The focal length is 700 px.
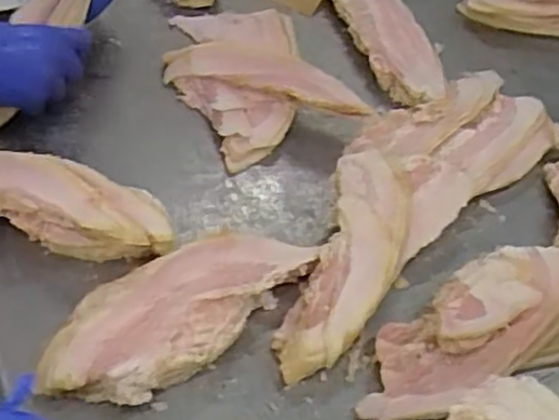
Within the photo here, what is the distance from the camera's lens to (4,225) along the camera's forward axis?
1.766ft

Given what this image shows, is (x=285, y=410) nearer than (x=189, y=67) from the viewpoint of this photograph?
Yes

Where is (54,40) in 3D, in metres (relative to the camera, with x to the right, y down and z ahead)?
(-0.195, -0.147, 0.591)

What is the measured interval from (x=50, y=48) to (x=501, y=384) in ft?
1.476

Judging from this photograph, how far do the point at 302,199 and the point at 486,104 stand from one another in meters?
0.222

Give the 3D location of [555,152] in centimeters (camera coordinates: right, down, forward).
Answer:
(25.6, -5.4, 65.7)

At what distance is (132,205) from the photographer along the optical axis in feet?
1.714

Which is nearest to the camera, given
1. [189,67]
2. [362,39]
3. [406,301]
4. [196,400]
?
[196,400]

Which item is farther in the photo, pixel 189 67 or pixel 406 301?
pixel 189 67

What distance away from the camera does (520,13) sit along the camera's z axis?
797 millimetres

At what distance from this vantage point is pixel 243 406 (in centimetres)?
47.5

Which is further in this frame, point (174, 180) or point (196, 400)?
point (174, 180)

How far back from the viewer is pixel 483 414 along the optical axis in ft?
1.185

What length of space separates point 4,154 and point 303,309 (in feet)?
0.841

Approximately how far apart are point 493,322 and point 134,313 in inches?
9.71

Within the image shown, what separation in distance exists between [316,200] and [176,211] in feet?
0.397

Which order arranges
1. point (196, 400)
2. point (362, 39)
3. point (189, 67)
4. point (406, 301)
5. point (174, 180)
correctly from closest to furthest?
point (196, 400)
point (406, 301)
point (174, 180)
point (189, 67)
point (362, 39)

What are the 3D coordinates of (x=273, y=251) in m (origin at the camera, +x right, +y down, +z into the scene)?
(-0.005, 0.031, 0.530)

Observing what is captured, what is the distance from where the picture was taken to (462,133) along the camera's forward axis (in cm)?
65.5

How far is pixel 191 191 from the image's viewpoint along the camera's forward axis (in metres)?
0.599

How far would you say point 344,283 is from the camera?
1.658 ft

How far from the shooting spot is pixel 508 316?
1.625 ft

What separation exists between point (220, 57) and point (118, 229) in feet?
0.779
